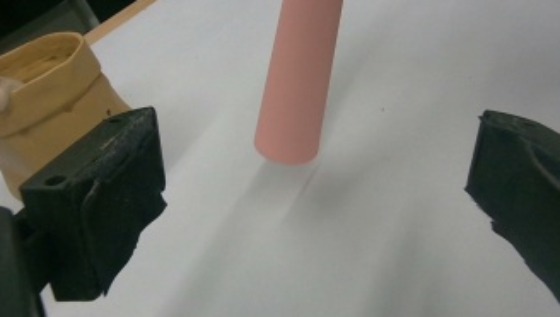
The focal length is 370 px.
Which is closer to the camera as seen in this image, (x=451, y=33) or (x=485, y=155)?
(x=485, y=155)

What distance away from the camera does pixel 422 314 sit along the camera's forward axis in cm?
14.0

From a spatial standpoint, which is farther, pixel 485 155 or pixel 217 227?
pixel 217 227

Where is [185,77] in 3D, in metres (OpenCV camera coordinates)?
(-0.079, -0.068, 0.311)

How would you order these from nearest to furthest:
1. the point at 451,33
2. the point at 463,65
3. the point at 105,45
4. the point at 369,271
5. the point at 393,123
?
the point at 369,271 < the point at 393,123 < the point at 463,65 < the point at 451,33 < the point at 105,45

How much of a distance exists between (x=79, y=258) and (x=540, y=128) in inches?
3.98

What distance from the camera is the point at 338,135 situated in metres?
0.218

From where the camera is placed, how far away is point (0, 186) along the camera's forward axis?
0.267 metres

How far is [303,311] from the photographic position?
0.152 meters

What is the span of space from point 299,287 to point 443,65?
173 millimetres

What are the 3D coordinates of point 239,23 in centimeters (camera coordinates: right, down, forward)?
(-3.9, -13.4, 36.0)

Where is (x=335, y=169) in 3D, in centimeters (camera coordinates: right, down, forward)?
(3.0, 0.6, 20.0)

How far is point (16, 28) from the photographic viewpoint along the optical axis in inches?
58.21

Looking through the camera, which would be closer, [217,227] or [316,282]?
[316,282]

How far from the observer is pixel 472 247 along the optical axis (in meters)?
0.152

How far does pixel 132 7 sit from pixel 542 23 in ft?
1.660

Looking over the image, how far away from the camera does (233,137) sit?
0.789 feet

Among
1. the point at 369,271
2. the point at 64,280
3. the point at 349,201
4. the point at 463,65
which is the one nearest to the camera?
the point at 64,280

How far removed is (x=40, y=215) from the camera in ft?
0.220

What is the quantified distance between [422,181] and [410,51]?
0.391ft

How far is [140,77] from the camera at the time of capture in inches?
13.00

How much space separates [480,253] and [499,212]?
0.074m

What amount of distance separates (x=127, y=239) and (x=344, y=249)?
107 mm
